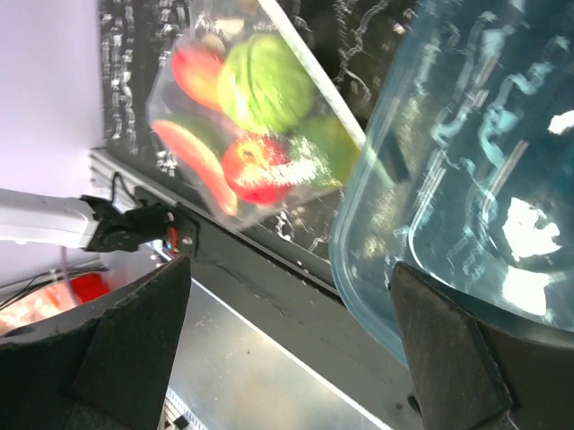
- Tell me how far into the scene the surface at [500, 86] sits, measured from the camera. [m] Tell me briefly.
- From the lens, the surface at [500, 86] is about 0.28 m away.
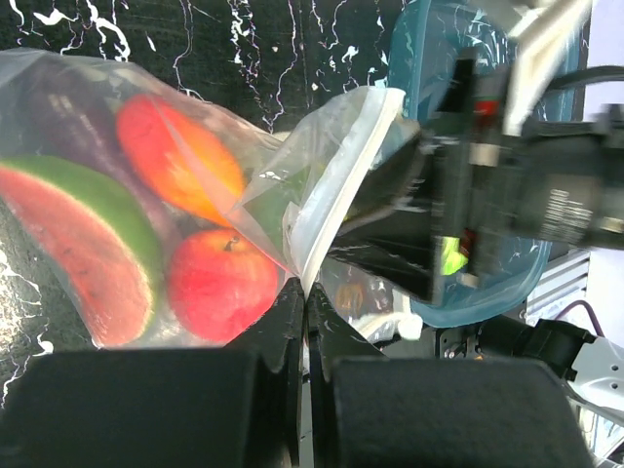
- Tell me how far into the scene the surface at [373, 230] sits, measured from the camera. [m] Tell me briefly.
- From the lens, the surface at [373, 230] is about 0.20 m away.
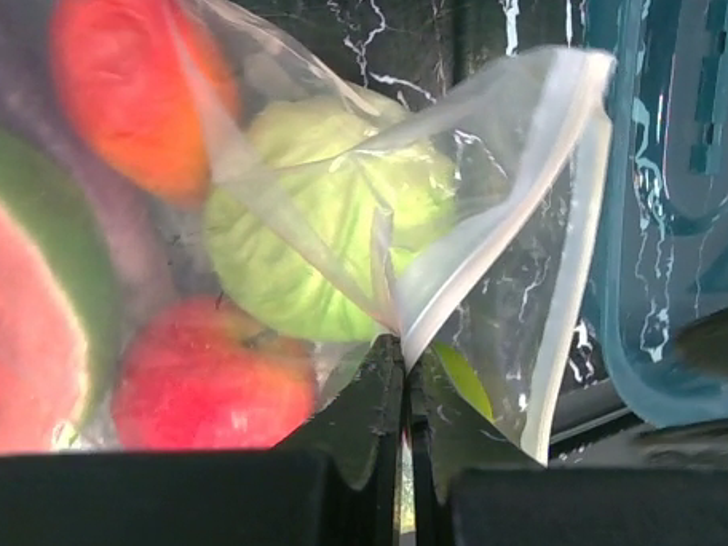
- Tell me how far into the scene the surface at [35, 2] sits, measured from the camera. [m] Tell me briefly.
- From the lens, the surface at [35, 2] is about 0.25 m away.
